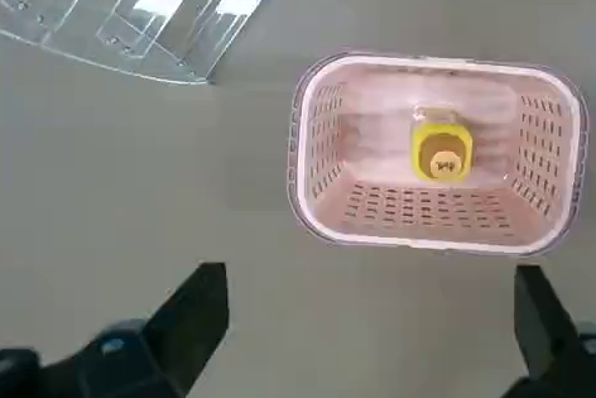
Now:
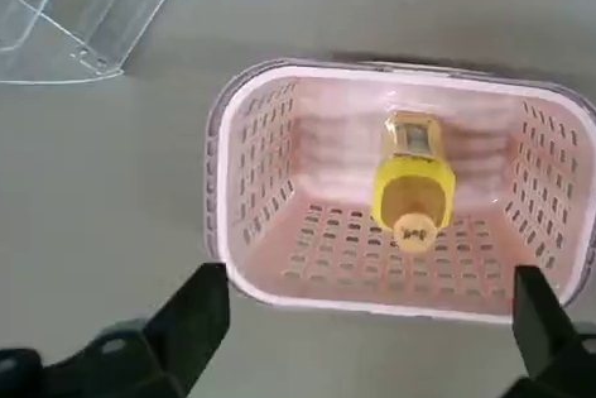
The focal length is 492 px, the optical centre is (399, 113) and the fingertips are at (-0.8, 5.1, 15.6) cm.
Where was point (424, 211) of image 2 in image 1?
[452, 150]
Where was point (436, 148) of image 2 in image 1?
[457, 124]
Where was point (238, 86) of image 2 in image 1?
[315, 72]
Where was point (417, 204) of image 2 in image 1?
[446, 148]
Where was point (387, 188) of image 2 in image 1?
[423, 142]
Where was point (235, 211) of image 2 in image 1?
[308, 170]
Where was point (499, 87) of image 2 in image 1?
[503, 69]
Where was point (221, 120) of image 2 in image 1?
[303, 96]
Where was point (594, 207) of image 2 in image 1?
[575, 157]
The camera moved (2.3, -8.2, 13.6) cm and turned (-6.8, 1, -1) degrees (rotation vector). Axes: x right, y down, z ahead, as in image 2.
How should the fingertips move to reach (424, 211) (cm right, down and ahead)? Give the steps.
Same point in image 1: (452, 150)
Lens distortion: small
Without the rotation = (452, 150) rotated by (6.8, -1, 1) degrees = (443, 92)
Disparity in y = 92 − 211 = -119 px
Pixels from centre = 92 − 113 = -21 px
Depth = (focal length × move down − pixels from centre × move ahead) ÷ disparity = (492 × (-8.2) − (-21) × 13.6) ÷ (-119) = (-4034.4 − (-285.6)) ÷ (-119) = -3748.8 ÷ (-119) = 31.5 cm
Right of the camera = (x − centre x) × depth ÷ focal length = (424 − 399) × 31.5 ÷ 492 = 1.6 cm
Down from the camera = (y − centre y) × depth ÷ focal length = (211 − 113) × 31.5 ÷ 492 = 6.3 cm
From the fingertips = (right, down, depth) − fingertips = (1.6, 6.3, 31.5) − (-0.8, 5.1, 15.6) = (2.4, 1.2, 15.9) cm
Would the fingertips close on that exact spot? no
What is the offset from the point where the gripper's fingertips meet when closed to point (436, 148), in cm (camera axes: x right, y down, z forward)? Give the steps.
Same point in image 1: (457, 124)
Lens distortion: small
Without the rotation = (457, 124) rotated by (6.8, -1, 1) degrees = (449, 66)
Disparity in y = 66 − 148 = -82 px
Pixels from centre = 66 − 113 = -47 px
Depth = (focal length × move down − pixels from centre × move ahead) ÷ disparity = (492 × (-8.2) − (-47) × 13.6) ÷ (-82) = (-4034.4 − (-639.2)) ÷ (-82) = -3395.2 ÷ (-82) = 41.4 cm
Right of the camera = (x − centre x) × depth ÷ focal length = (436 − 399) × 41.4 ÷ 492 = 3.1 cm
Down from the camera = (y − centre y) × depth ÷ focal length = (148 − 113) × 41.4 ÷ 492 = 2.9 cm
From the fingertips = (right, down, depth) − fingertips = (3.1, 2.9, 41.4) − (-0.8, 5.1, 15.6) = (3.9, -2.2, 25.8) cm
Would the fingertips close on that exact spot? no
